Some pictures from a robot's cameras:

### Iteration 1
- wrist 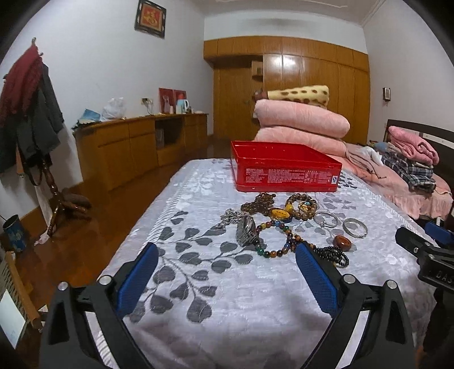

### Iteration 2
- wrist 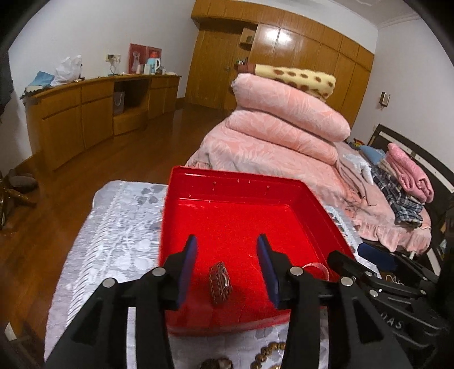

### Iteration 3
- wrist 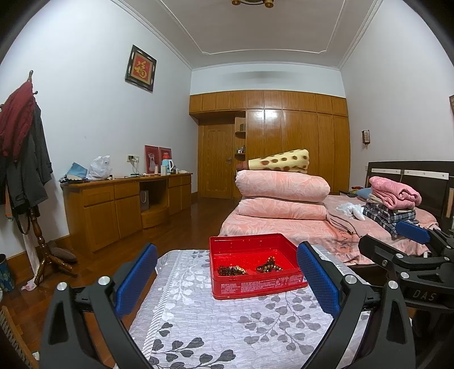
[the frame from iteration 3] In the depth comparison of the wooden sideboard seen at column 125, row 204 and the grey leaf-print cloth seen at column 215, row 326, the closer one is the grey leaf-print cloth.
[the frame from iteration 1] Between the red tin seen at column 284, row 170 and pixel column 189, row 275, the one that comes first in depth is pixel column 189, row 275.
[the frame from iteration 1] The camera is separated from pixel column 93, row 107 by 49 in.
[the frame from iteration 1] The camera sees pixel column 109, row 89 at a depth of 53 in.
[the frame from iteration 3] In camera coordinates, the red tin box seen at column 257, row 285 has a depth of 13 in.
